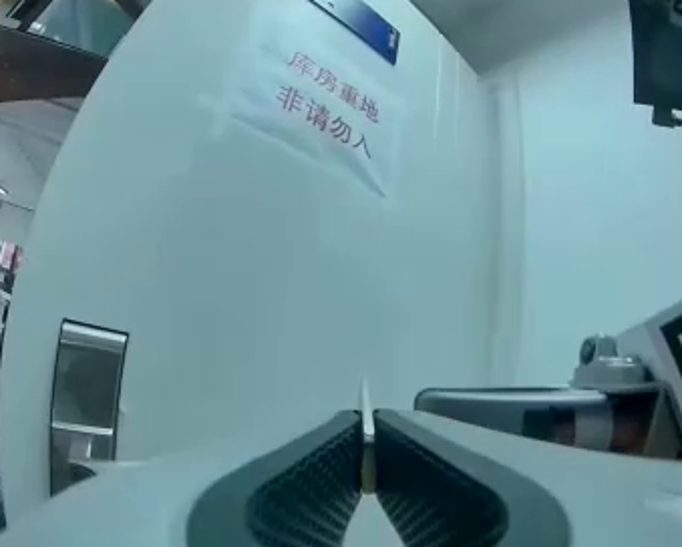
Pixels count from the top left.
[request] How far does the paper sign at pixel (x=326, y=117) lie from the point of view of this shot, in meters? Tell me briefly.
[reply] The camera sees the paper sign at pixel (x=326, y=117) at a depth of 0.445 m.
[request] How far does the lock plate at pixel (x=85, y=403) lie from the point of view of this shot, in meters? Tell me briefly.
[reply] The camera sees the lock plate at pixel (x=85, y=403) at a depth of 0.243 m.
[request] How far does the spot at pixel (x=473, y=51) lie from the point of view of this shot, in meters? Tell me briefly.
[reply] The camera sees the spot at pixel (x=473, y=51) at a depth of 0.991 m.
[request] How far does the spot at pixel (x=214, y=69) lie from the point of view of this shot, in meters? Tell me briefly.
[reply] The camera sees the spot at pixel (x=214, y=69) at a depth of 0.340 m.
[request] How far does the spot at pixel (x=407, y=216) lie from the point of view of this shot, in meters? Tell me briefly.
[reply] The camera sees the spot at pixel (x=407, y=216) at a depth of 0.544 m.
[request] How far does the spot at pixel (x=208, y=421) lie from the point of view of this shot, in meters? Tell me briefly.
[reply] The camera sees the spot at pixel (x=208, y=421) at a depth of 0.326 m.
